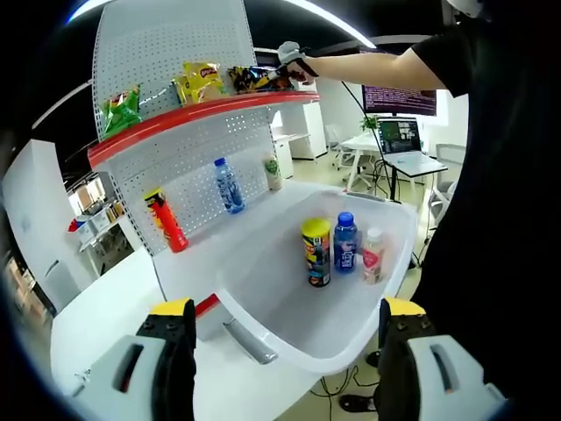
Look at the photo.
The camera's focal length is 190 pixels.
further back: the laptop or the yellow-and-black chip can at pixel (316, 252):
The laptop.
larger camera distance the top shelf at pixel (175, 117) or the small pink-labelled bottle at pixel (373, 255):
The small pink-labelled bottle.
depth reading for the red can at pixel (166, 221):
467 millimeters.
the yellow-and-black chip can at pixel (316, 252) breadth:
64 millimeters.
